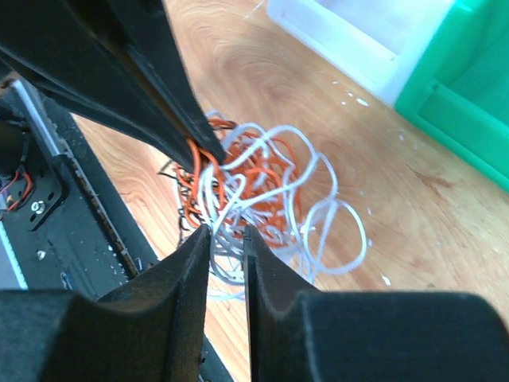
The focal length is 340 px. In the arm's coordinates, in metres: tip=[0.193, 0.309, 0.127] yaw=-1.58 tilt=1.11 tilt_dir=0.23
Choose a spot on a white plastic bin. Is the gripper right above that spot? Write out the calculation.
White plastic bin: pixel (379, 48)
Going straight down, the gripper lands at: (228, 233)
Gap right in the picture ~ 0.065 m
Gap up in the picture ~ 0.112 m
Picture right, in the arm's axes = (cos(yaw), sin(yaw)) = (cos(-1.58), sin(-1.58)) = (-0.009, -1.000)
Picture up, in the arm's axes = (-sin(yaw), cos(yaw)) = (1.000, -0.009)
Move = gap right * picture right + gap up * picture up = 0.065 * (-0.009, -1.000) + 0.112 * (1.000, -0.009) = (0.111, -0.066) m
Target = tip + move = (0.193, 0.309) + (0.111, -0.066) = (0.304, 0.243) m
Distance to move = sqrt(0.111**2 + (-0.066)**2) = 0.129 m
Lined up (within 0.02 m)? 0.129 >= 0.02, so no
